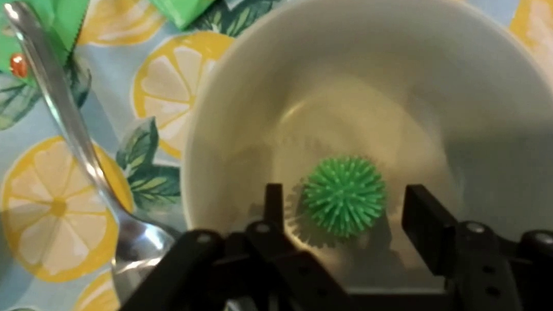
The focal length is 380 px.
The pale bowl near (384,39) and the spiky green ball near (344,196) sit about 7.4 centimeters from each other.
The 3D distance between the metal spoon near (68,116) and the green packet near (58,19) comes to 6.5 centimeters.
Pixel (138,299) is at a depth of 9.0 centimeters.
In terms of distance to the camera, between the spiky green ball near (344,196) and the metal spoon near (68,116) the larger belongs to the metal spoon.
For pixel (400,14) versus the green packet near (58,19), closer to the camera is pixel (400,14).
